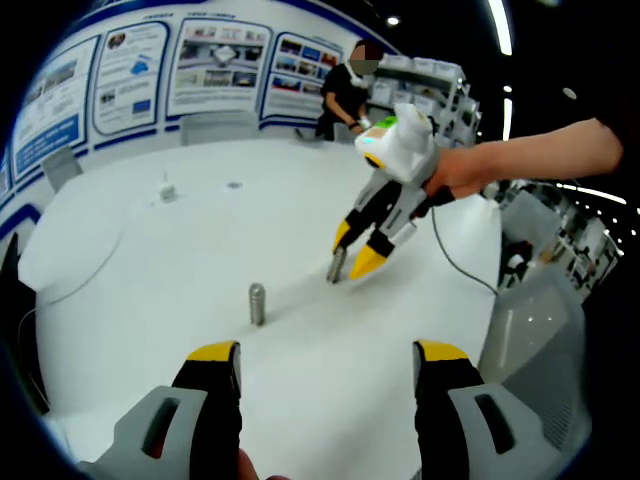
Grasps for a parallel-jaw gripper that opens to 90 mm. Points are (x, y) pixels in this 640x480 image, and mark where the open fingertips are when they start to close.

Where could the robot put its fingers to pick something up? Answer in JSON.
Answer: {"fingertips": [[227, 304], [288, 309]]}

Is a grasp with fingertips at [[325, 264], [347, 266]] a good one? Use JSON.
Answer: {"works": true}

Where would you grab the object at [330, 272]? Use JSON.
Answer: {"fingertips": [[322, 263], [351, 269]]}

